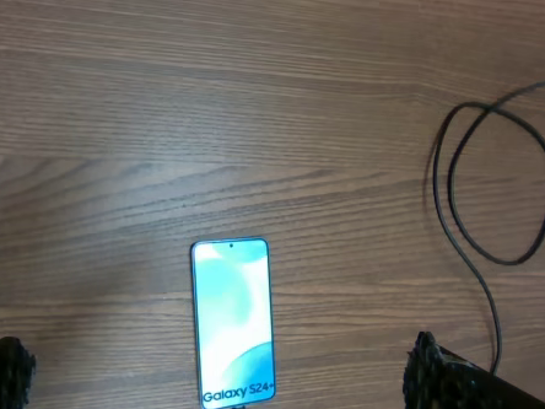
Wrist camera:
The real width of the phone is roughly 7 centimeters.
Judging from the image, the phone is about 16 centimeters long.
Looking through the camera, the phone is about 38 centimeters away.
